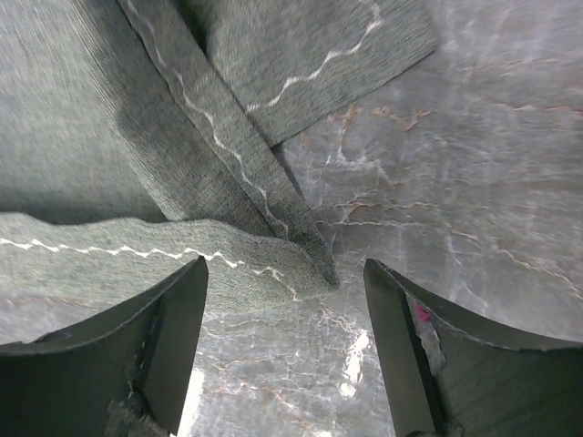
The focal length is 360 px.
the surface at (189, 240) distance from viewpoint (centimetres): 17.8
proximity winner the surface at (193, 299) vs the surface at (475, 360): surface at (475, 360)
spatial distance the surface at (189, 240) to the surface at (322, 89) (centimetres): 10.2
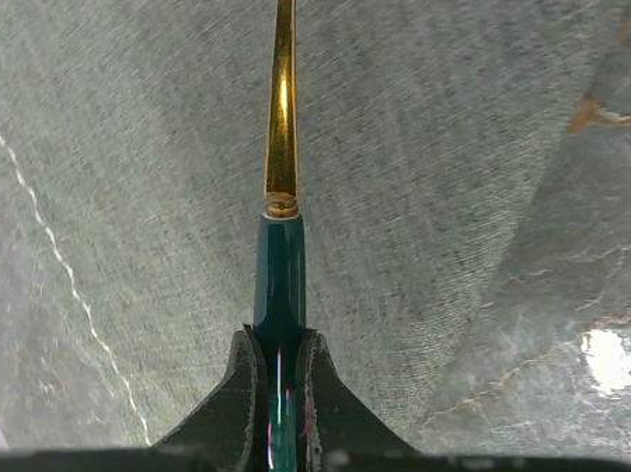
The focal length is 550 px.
the surface at (94, 356) distance from viewpoint (centimetres): 29.8
proximity winner the surface at (229, 25) vs the surface at (205, 441): surface at (205, 441)
spatial distance the surface at (229, 25) to the surface at (506, 196) (centimetres): 10.0
